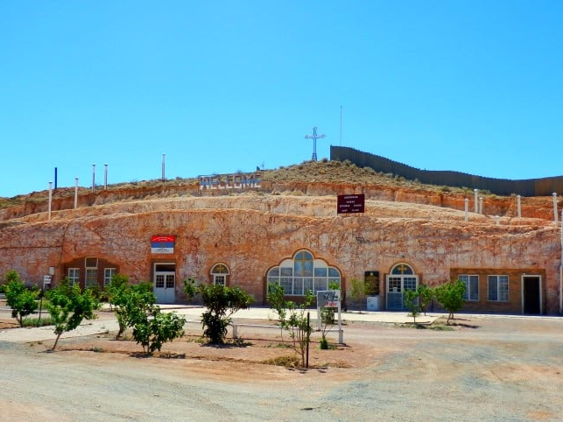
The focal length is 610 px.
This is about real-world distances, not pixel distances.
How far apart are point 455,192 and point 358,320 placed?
2606cm

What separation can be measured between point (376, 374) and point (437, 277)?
1973cm

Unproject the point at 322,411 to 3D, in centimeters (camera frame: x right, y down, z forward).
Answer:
(65, 317, 964)

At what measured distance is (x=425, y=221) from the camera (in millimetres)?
32549

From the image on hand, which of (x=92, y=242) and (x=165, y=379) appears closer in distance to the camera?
(x=165, y=379)

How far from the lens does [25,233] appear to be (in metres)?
40.4

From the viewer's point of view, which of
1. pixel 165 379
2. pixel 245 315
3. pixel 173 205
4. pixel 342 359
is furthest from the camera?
pixel 173 205

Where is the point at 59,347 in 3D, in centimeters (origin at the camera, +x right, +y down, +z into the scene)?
(-615, 377, 1697)

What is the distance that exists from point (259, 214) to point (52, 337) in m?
17.8

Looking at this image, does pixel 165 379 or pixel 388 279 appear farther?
pixel 388 279

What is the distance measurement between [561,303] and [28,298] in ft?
78.5

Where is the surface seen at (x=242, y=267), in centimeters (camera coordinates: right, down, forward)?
(-223, 327, 3534)

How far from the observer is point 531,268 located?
30593mm

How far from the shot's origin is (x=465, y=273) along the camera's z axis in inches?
1255

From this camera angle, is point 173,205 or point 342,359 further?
point 173,205

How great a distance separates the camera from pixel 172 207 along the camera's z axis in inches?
1653

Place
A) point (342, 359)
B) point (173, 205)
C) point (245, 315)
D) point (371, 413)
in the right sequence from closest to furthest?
point (371, 413) → point (342, 359) → point (245, 315) → point (173, 205)

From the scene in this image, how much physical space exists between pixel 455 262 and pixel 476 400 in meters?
22.0

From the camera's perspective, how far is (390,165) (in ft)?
186

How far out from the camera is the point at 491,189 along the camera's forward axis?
53.0 m

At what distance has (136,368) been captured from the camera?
45.0 feet

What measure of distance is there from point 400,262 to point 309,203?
839cm

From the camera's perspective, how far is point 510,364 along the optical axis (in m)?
14.2
